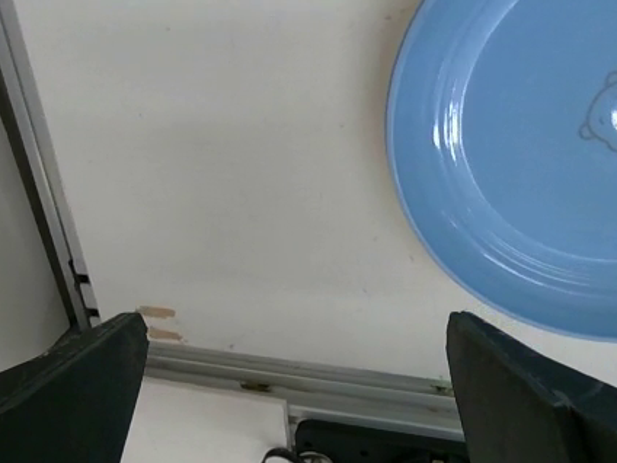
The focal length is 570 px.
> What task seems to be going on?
A gripper seems to be positioned near a plate, perhaps to pick it up or place something on it.
> From the camera's point of view, is the blue plate located at column 601, row 123 or pixel column 137, row 123 farther away?
pixel column 137, row 123
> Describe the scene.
A shiny blue plate with a small cartoon animal outline sits on a scuffed white surface edged with metal rails. Two dark gripper fingers reach in from the lower corners. Beyond the lower edge there is a white object and some black equipment.
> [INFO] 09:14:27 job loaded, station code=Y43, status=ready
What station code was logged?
Y43
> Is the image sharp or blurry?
Fairly sharp, slightly soft
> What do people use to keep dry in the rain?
An umbrella or raincoat
